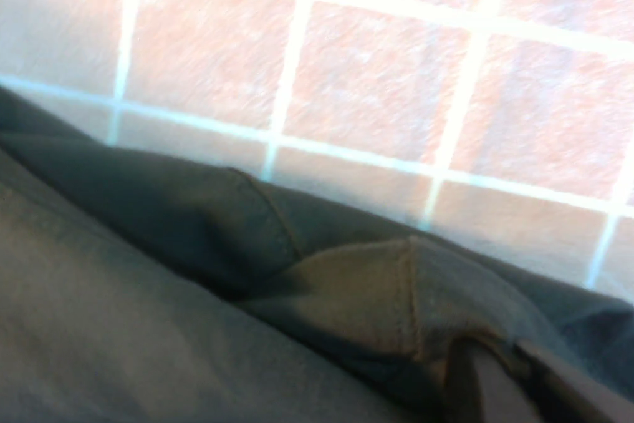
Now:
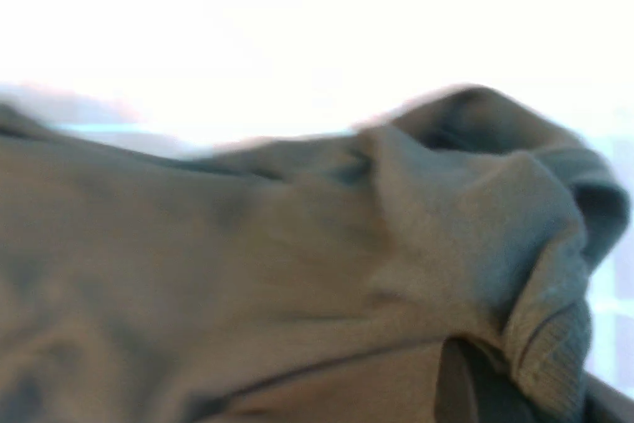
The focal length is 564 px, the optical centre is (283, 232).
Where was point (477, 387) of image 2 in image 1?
on the gripper
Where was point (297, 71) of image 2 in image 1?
out of view
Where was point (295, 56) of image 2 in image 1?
out of view
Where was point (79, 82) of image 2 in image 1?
out of view
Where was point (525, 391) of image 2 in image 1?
on the gripper
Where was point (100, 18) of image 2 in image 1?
out of view
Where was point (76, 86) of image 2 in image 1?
out of view
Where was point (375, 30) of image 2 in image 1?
out of view
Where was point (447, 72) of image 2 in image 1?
out of view
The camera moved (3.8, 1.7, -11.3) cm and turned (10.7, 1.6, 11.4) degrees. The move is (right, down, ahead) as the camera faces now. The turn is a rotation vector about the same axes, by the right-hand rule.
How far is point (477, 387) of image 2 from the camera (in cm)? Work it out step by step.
Match in image 1: it moves with the camera, so can't triangulate
Depth ≈ 9.2 cm
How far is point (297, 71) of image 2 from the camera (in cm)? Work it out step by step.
Match in image 1: out of view, so can't triangulate
Depth ≈ 26.2 cm
